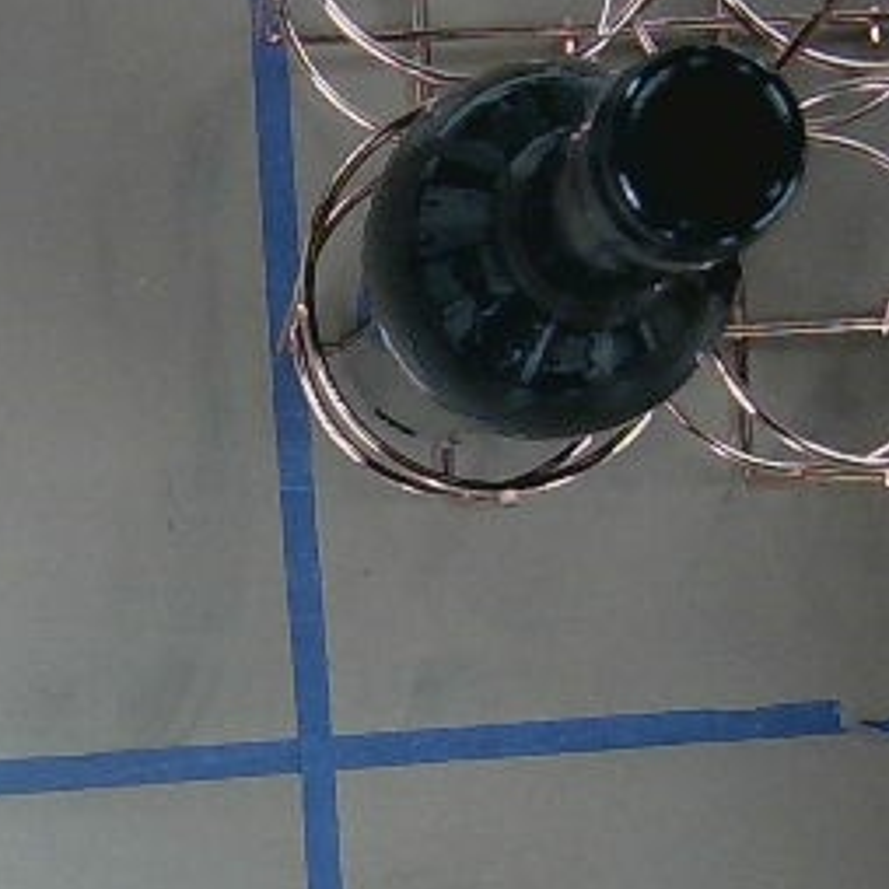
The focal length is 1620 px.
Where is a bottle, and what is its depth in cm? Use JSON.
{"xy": [551, 267], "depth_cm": 26.6}
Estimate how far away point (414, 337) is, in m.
0.301
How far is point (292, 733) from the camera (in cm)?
46.5
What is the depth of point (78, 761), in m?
0.462
